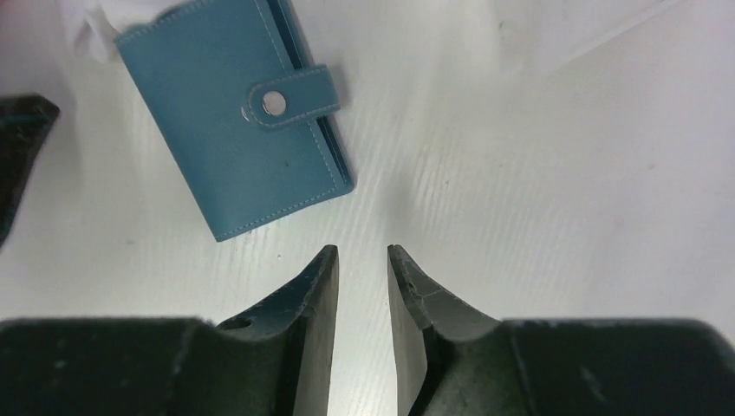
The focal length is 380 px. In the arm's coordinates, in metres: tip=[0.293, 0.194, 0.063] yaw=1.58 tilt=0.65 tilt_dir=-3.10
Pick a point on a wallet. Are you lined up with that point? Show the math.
Wallet: at (241, 101)
Spot straight below the gripper: (365, 217)
Error right in the image ≈ -0.055 m
Error up in the image ≈ 0.059 m
Image right, in the arm's axes = (cos(yaw), sin(yaw)) = (cos(1.58), sin(1.58)) = (-0.009, 1.000)
Image up, in the arm's axes = (-sin(yaw), cos(yaw)) = (-1.000, -0.009)
Move = error right × image right + error up × image up = -0.055 × (-0.009, 1.000) + 0.059 × (-1.000, -0.009) = (-0.059, -0.056) m
New position = tip + move = (0.293, 0.194) + (-0.059, -0.056) = (0.234, 0.138) m
Length of the move = √((-0.059)² + (-0.056)²) = 0.081 m
Lined up (within 0.02 m)? 0.081 ≥ 0.02, so no
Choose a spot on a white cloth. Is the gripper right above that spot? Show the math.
White cloth: at (95, 19)
Spot straight below the gripper: (365, 217)
Error right in the image ≈ -0.118 m
Error up in the image ≈ 0.094 m
Image right, in the arm's axes = (cos(yaw), sin(yaw)) = (cos(1.58), sin(1.58)) = (-0.009, 1.000)
Image up, in the arm's axes = (-sin(yaw), cos(yaw)) = (-1.000, -0.009)
Move = error right × image right + error up × image up = -0.118 × (-0.009, 1.000) + 0.094 × (-1.000, -0.009) = (-0.093, -0.119) m
New position = tip + move = (0.293, 0.194) + (-0.093, -0.119) = (0.200, 0.075) m
Length of the move = √((-0.093)² + (-0.119)²) = 0.151 m
Lined up (within 0.02 m)? 0.151 ≥ 0.02, so no
